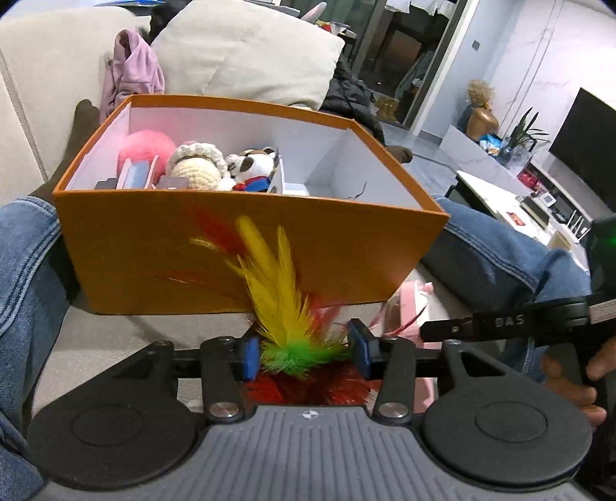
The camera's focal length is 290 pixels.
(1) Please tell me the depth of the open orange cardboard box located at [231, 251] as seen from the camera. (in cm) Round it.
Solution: 18 cm
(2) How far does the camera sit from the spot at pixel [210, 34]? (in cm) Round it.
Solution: 46 cm
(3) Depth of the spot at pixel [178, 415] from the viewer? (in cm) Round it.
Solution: 5 cm
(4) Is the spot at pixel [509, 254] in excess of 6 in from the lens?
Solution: Yep
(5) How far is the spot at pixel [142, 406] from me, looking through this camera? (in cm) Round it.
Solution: 5 cm
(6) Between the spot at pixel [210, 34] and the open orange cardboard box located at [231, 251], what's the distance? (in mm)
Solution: 591 mm
